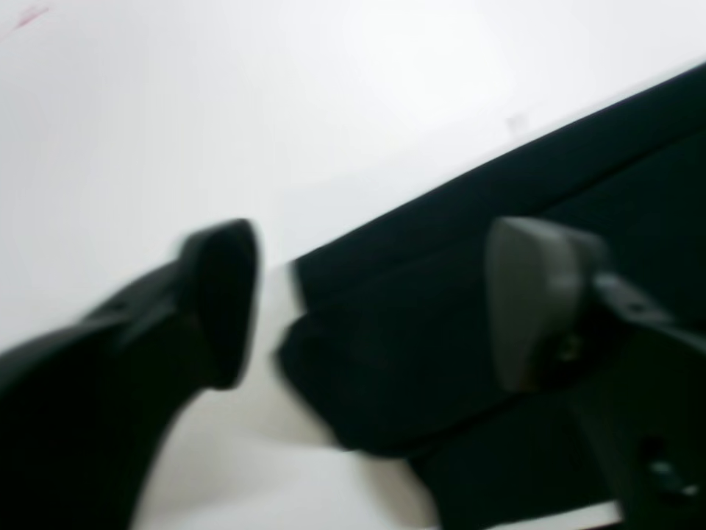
How far do you reckon the point at (84, 65) is from the point at (416, 406)? Report lengths in centimetres. Answer in a sentence.
The straight-line distance between the point at (84, 65) and the point at (416, 406) is 26.1 cm.
Give the 3D distance separating the point at (135, 121) and the point at (358, 344). Report lengths in centimetres. Answer in a sentence.
The direct distance between the point at (135, 121) and the point at (358, 344) works out to 17.2 cm.
From the camera, how far is the point at (490, 137)? Report lengths in centimetres. Answer in a sentence.
From where the picture was taken, the point at (490, 137) is about 18.1 cm away.
At what distance from the camera does the point at (62, 151) appear? Report lengths in centimetres. Tell me briefly.
The depth of the point at (62, 151) is 24.4 cm.
Depth estimate for the point at (393, 37), please. Report lengths in centimetres. Answer in a sentence.
As far as I can tell, the point at (393, 37) is 19.0 cm from the camera.
